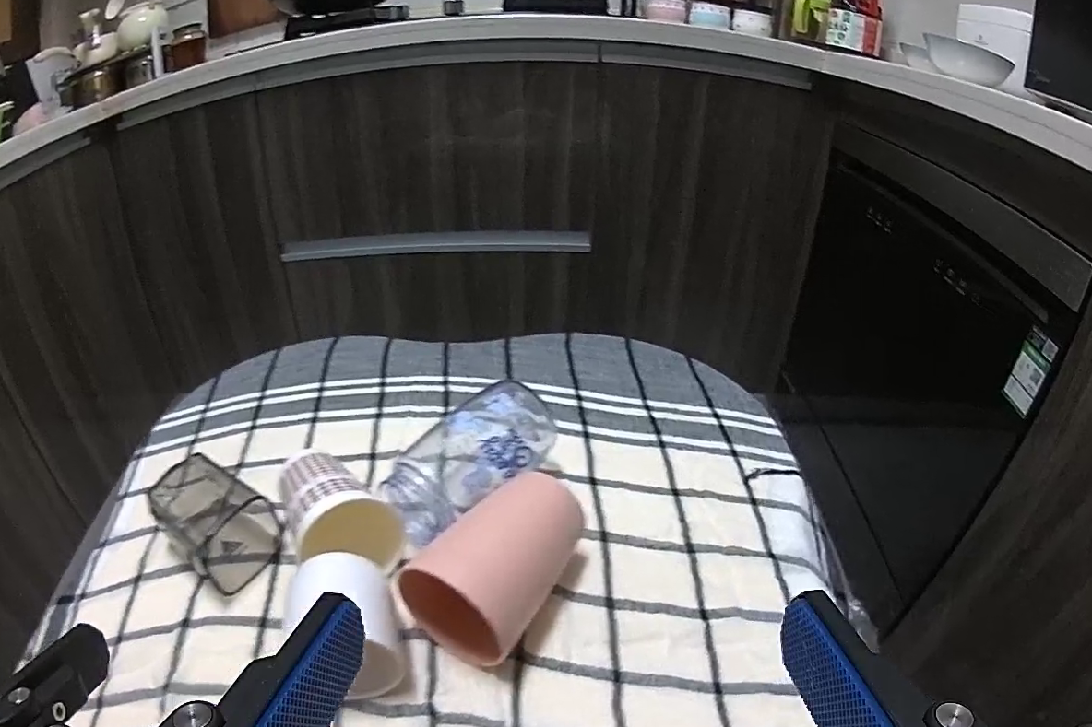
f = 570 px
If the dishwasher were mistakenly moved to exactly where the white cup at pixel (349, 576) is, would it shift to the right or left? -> left
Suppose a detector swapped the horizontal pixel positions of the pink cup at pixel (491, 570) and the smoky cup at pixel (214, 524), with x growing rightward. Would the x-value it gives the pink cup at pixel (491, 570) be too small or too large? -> too small
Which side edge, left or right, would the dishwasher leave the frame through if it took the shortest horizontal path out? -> right
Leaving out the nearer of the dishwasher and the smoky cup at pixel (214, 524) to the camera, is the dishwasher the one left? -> yes
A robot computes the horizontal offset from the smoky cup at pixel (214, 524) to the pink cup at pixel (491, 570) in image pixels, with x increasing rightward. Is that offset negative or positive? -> positive
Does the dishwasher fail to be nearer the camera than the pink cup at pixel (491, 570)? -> yes
